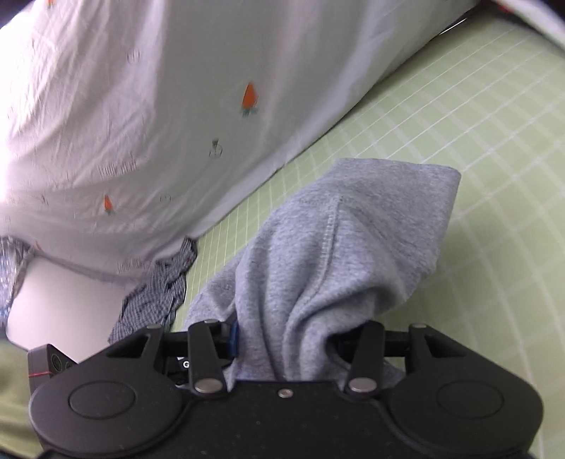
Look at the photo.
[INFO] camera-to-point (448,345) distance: 0.072 m
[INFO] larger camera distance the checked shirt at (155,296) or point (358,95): The checked shirt at (155,296)
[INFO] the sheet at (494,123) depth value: 0.209 m
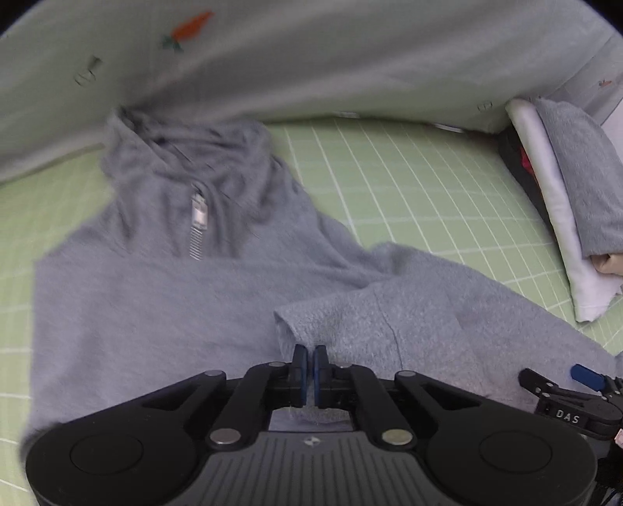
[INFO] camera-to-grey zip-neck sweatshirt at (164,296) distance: 0.210 m
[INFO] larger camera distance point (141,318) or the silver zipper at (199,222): The silver zipper at (199,222)
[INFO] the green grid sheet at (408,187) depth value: 0.328 m
